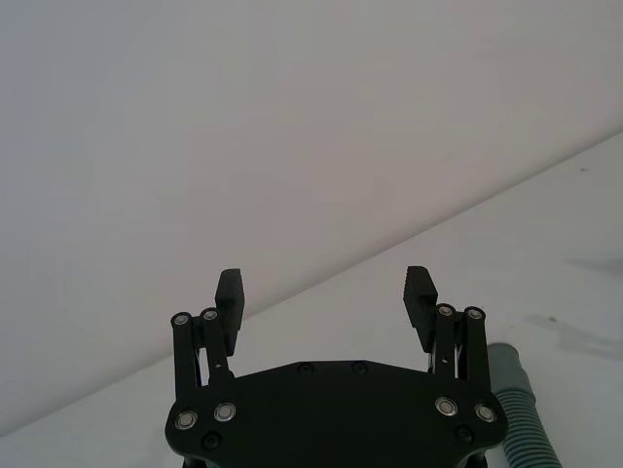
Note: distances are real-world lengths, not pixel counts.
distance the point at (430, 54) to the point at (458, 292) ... 231 mm
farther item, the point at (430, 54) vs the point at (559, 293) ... the point at (430, 54)
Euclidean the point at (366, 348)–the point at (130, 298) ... 225 mm
